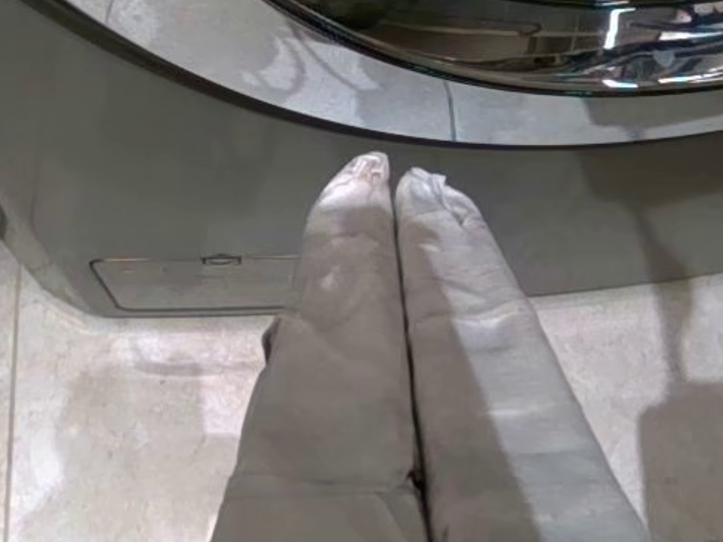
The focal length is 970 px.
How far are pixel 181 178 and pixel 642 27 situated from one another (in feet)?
0.722

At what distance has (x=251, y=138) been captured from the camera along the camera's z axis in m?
0.430

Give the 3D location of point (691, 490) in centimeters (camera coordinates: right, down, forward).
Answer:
(23.2, 15.5, 70.0)

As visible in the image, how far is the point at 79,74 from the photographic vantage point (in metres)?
0.368

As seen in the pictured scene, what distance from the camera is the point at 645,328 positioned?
0.738 meters

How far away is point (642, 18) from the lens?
37.9 cm

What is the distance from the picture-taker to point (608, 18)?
37.6cm

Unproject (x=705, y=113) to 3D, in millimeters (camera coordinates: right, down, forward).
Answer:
(144, -66, 413)

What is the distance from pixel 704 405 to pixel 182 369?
1.254 ft

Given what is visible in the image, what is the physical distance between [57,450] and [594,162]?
0.429 metres

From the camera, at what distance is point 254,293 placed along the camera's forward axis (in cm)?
65.1

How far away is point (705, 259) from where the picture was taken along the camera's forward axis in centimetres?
69.4

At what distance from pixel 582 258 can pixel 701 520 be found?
20.8cm

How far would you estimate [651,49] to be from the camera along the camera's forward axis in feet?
1.250

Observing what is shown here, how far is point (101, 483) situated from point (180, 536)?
6.8 cm

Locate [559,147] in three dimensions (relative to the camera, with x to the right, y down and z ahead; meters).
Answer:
(0.095, -0.060, 0.474)

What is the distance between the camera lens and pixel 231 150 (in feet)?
1.452
